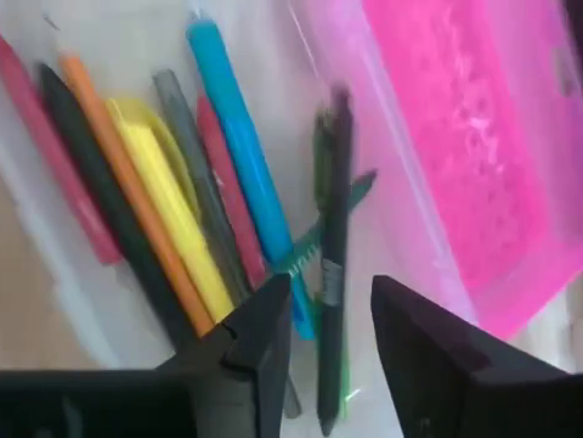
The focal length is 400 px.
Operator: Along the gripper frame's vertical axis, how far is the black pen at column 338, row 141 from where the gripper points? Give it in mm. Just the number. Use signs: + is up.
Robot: +28
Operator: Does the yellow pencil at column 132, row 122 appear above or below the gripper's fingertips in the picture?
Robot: above
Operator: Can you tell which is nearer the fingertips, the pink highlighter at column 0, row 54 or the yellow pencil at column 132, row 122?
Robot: yellow pencil
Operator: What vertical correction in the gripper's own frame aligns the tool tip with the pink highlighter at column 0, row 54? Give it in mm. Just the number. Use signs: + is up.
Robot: +61
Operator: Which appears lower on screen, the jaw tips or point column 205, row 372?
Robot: point column 205, row 372
